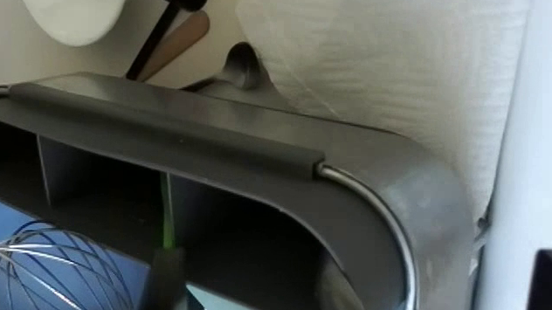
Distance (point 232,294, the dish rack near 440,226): 9.3 centimetres
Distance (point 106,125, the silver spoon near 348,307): 15.7 centimetres
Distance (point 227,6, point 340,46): 10.0 centimetres
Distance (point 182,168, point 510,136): 16.8 centimetres
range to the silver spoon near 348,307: 23.6 centimetres
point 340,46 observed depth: 36.1 centimetres
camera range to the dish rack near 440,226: 27.7 centimetres
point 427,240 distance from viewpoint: 26.6 centimetres
